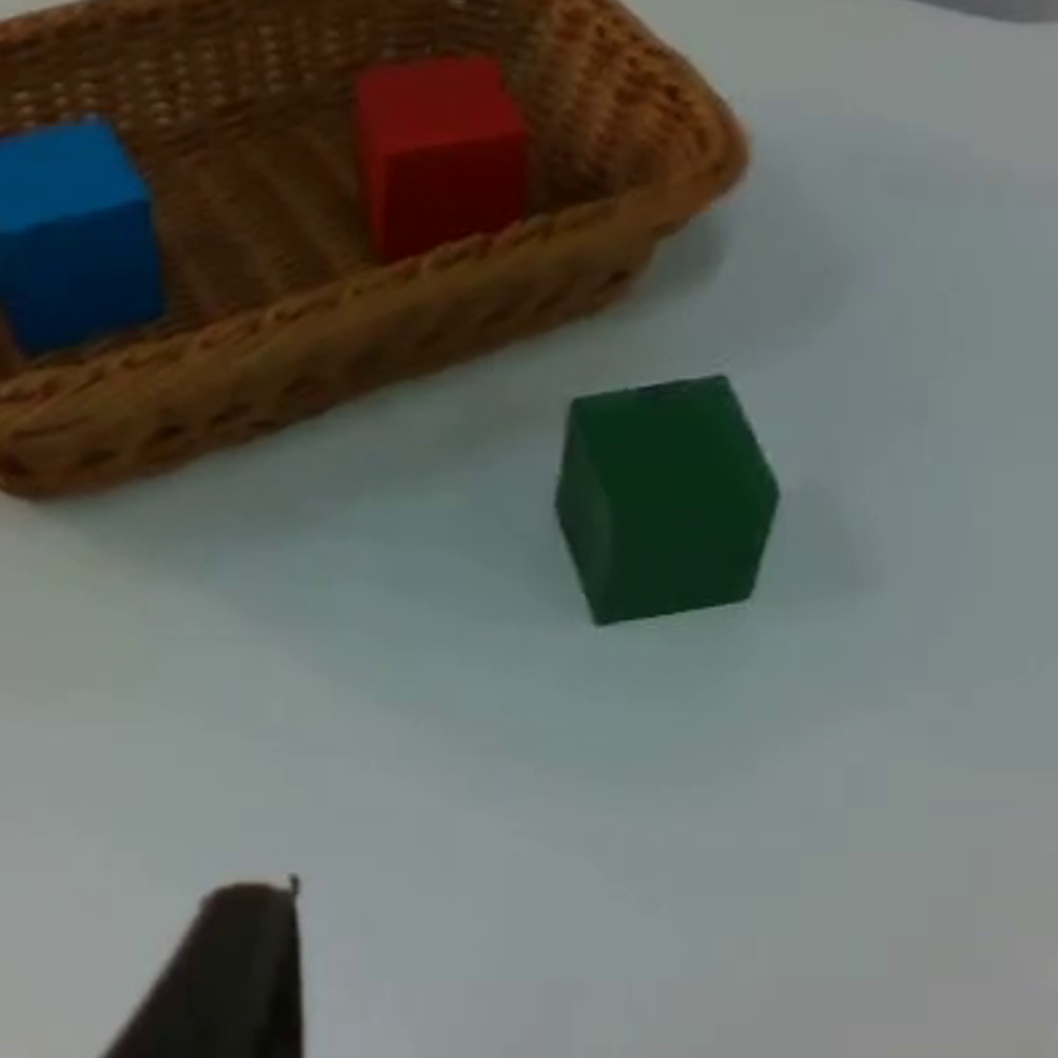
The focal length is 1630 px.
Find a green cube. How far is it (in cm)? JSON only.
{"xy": [667, 500], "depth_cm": 45.0}
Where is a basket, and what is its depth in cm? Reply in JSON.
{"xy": [240, 388], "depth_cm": 50.3}
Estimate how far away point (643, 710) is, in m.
0.465
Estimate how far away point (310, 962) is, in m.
0.416
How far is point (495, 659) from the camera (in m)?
0.477
